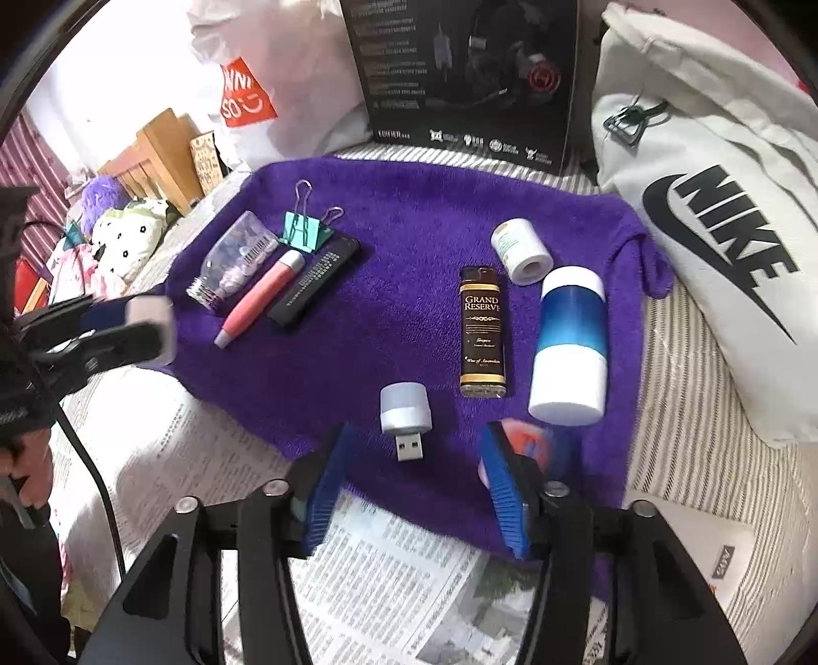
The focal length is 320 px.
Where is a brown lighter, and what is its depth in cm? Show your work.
Location: (483, 337)
Opposite edges: (460, 332), (502, 332)
Apparent size = 502 - 460 = 42 px
True size: about 2.2 cm
Depth = focal length * true size / apparent size = 320 * 2.2 / 42 = 16.8 cm
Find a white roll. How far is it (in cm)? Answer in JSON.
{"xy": [521, 250], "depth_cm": 16.5}
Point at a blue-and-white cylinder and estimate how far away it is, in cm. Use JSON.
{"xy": [570, 342], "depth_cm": 12.7}
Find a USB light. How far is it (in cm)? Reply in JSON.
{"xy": [406, 409], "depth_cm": 13.6}
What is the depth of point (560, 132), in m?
0.205
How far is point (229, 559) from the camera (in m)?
0.130
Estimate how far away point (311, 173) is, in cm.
24.4
